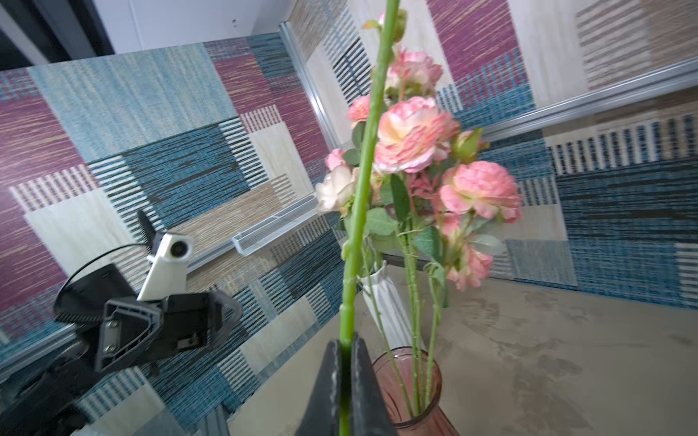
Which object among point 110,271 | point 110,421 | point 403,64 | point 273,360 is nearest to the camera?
point 403,64

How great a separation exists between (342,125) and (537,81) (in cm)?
58.7

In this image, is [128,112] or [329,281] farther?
[329,281]

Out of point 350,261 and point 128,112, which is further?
point 128,112

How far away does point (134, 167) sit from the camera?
0.65m

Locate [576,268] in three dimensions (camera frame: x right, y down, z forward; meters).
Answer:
(0.519, 0.112, 0.549)

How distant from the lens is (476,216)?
227 millimetres

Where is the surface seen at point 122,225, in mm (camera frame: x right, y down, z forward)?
(-575, 26, 634)

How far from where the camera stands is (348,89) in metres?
0.80

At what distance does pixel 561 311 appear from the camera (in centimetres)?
51.8

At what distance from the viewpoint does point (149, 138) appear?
67.0 cm

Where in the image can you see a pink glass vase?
(408,392)

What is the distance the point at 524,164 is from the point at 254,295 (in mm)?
821

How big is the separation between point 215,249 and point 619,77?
0.94 metres

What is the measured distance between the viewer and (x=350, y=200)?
0.38m

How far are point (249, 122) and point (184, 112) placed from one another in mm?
182

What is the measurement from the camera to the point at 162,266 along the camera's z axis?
314 mm

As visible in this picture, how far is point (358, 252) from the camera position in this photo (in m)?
0.10
